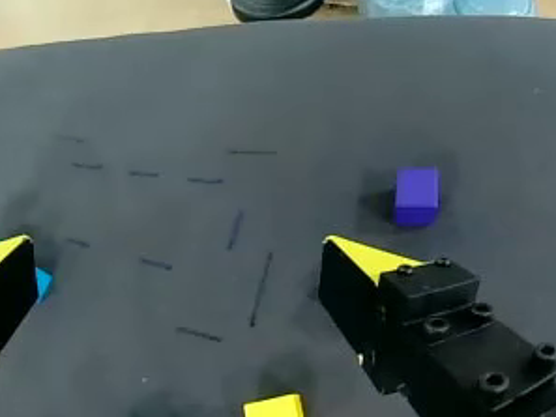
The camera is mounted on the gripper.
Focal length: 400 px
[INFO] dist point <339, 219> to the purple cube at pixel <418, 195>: 6.5 cm
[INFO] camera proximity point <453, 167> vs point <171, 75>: point <453, 167>
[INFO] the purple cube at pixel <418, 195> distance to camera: 26.0 cm
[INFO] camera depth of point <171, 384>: 26.4 cm
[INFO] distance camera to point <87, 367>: 27.8 cm
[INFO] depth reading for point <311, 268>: 28.8 cm
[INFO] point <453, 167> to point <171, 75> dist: 31.4 cm
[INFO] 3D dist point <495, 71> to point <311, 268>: 24.8 cm
